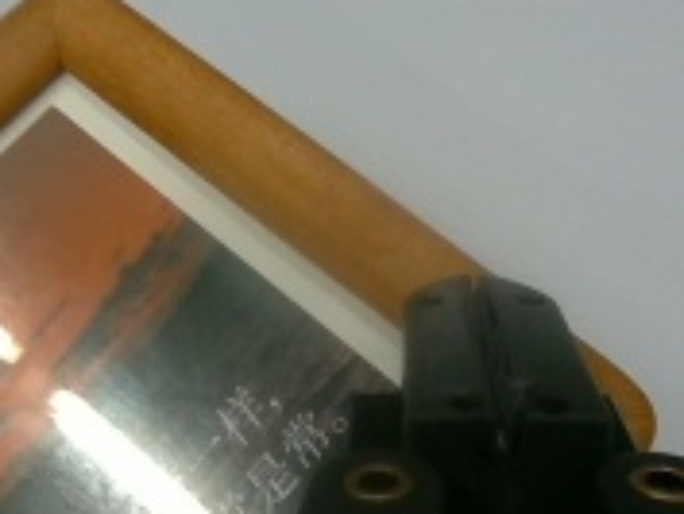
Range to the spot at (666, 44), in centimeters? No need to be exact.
The camera is 23 cm from the spot at (666, 44).

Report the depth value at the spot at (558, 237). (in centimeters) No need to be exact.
Roughly 19 cm from the viewpoint.

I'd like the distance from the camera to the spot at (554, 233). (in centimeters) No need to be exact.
Approximately 19 cm.

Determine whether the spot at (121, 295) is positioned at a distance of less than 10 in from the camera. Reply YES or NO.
YES

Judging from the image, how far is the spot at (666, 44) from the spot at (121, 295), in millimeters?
~174 mm

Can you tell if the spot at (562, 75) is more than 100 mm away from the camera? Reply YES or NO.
YES

